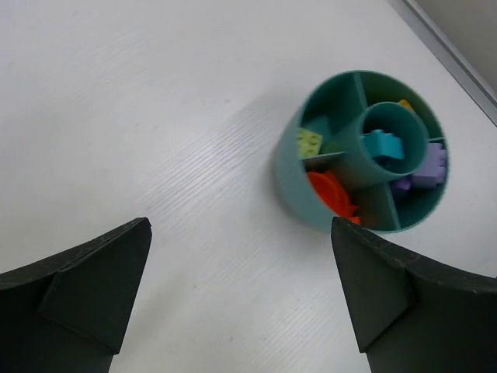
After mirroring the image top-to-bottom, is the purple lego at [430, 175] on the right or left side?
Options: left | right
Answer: right
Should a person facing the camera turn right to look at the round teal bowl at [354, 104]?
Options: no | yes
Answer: no
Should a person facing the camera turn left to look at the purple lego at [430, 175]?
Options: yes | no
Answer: yes
